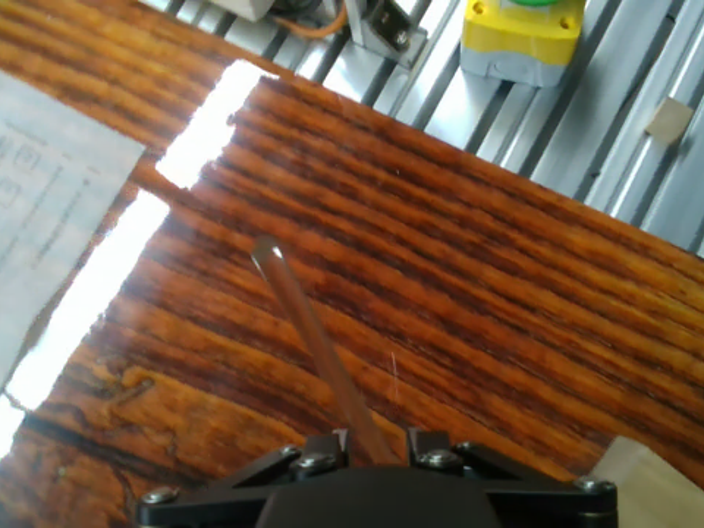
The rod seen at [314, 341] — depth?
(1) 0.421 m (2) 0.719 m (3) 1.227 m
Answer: 1
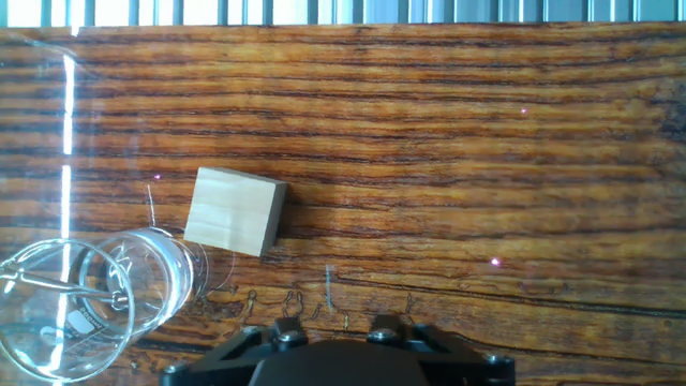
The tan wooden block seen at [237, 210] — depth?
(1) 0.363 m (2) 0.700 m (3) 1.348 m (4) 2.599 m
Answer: 1
